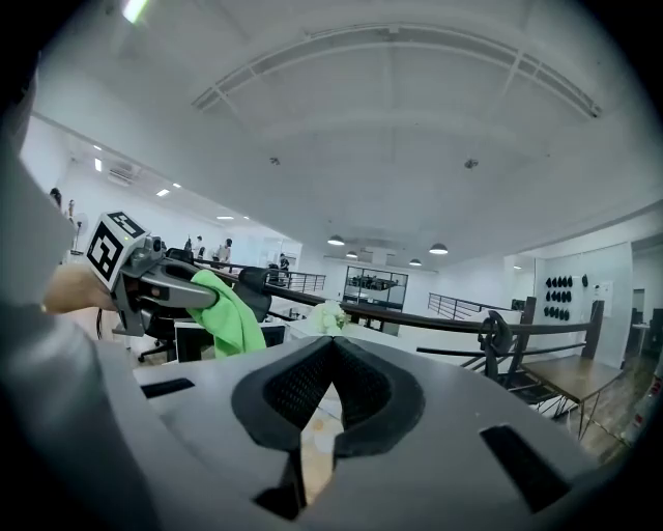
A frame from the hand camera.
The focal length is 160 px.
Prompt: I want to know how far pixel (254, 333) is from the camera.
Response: 8.6 in

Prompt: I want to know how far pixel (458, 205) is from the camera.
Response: 137.6 in

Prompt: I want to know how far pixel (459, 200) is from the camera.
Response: 129.5 in

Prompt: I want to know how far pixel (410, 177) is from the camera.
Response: 122.6 in

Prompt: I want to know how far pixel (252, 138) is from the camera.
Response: 95.4 in

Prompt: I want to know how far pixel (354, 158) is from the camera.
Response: 113.8 in

